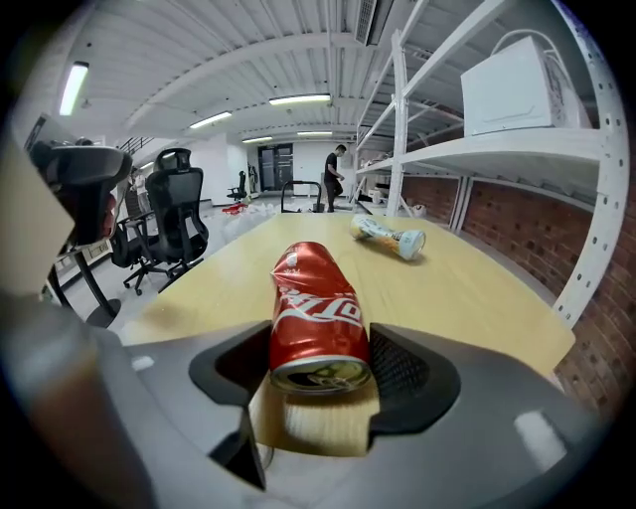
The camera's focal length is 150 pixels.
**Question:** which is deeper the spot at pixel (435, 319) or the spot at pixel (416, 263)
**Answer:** spot at pixel (416, 263)

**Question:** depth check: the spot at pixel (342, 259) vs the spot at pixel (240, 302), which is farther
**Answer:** spot at pixel (342, 259)

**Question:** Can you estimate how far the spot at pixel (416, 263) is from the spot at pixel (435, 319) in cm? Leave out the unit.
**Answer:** 11.9

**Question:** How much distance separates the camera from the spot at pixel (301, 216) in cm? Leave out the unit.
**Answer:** 53.5

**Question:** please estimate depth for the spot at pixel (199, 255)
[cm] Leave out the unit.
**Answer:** 102.9

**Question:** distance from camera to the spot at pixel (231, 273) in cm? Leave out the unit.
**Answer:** 20.7

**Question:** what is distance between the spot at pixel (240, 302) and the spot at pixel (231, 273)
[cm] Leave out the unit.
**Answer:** 7.2

